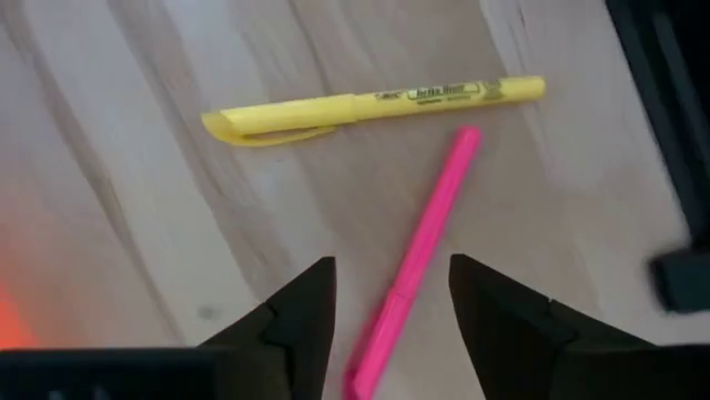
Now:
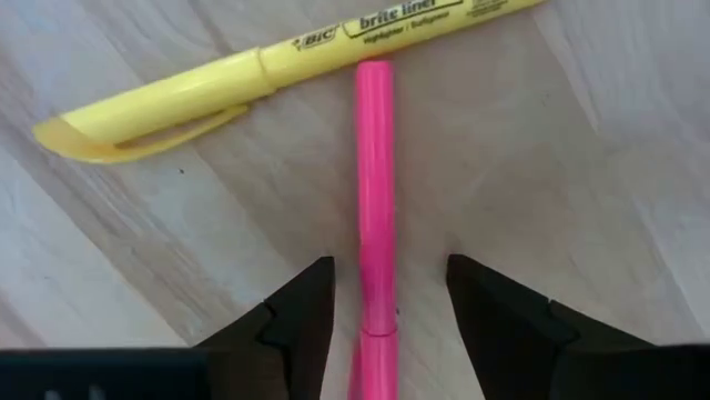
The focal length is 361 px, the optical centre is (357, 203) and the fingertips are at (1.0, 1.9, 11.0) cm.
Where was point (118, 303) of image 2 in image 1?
[209, 245]
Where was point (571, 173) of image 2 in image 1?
[532, 206]
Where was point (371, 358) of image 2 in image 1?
[390, 315]
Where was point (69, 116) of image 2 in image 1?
[225, 111]
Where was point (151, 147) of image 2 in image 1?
[264, 140]
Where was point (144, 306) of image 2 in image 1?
[227, 251]
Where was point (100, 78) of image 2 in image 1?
[244, 92]
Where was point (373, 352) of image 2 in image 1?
[393, 310]
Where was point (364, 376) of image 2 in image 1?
[378, 327]
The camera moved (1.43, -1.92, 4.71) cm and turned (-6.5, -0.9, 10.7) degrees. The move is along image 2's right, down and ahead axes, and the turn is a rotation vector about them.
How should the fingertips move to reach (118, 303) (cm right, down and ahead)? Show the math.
Match in image 1: (209, 245)
Lens distortion: small
With the camera's turn undone = (209, 245) rotated by (6.5, 0.9, -10.7) degrees = (224, 230)
Shift in x = 224 - 118 = 106 px
Pixels from centre = 224 - 357 = -133 px
Depth = (focal length · move right - pixels from centre · move ahead) / shift = (361 · 1.43 - (-133) · 4.71) / 106 = (516.23 - (-626.43)) / 106 = 1142.66 / 106 = 10.8 cm
Right of the camera ≈ -7.3 cm
Down from the camera ≈ 3.0 cm
From the fingertips = (right, down, depth) - fingertips = (-7.3, 3.0, 10.8) - (1.0, 1.9, 11.0) = (-8.3, 1.1, -0.2) cm
Between the fingers? no
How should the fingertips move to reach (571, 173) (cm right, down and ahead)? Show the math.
Match in image 1: (532, 206)
Lens distortion: small
With the camera's turn undone = (532, 206) rotated by (6.5, 0.9, -10.7) degrees = (535, 131)
Shift in y = 131 - 173 = -42 px
Pixels from centre = 131 - 203 = -72 px
Depth = (focal length · move down - pixels from centre · move ahead) / shift = (361 · (-1.92) - (-72) · 4.71) / (-42) = (-693.12 - (-339.12)) / (-42) = -354 / (-42) = 8.4 cm
Right of the camera = (x - centre x) · depth / focal length = (571 - 357) · 8.4 / 361 = 5.0 cm
Down from the camera = (y - centre y) · depth / focal length = (173 - 203) · 8.4 / 361 = -0.7 cm
From the fingertips = (right, down, depth) - fingertips = (5.0, -0.7, 8.4) - (1.0, 1.9, 11.0) = (4.0, -2.6, -2.6) cm
Between the fingers? no
